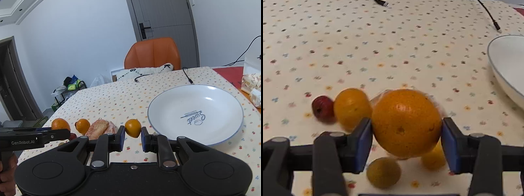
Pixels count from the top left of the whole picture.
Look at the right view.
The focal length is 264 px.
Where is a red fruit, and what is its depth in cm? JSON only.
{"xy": [323, 107], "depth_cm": 23.8}
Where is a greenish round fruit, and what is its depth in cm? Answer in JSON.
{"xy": [384, 172], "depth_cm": 19.3}
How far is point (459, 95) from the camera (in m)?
0.320
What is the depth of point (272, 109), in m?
0.245
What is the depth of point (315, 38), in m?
0.377
